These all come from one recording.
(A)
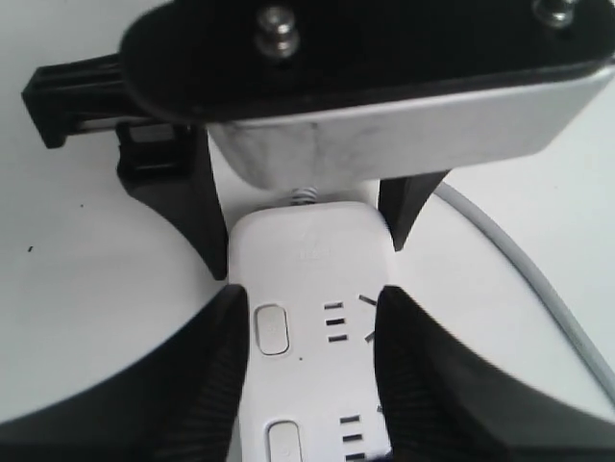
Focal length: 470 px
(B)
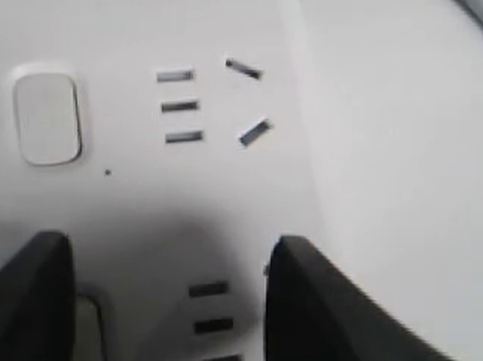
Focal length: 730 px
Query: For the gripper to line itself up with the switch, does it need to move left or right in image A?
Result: left
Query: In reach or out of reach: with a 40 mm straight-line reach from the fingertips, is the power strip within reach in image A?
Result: No
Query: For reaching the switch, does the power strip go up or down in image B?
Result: down
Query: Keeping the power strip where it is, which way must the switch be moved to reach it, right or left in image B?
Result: right
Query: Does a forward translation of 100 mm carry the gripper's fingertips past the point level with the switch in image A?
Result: Yes
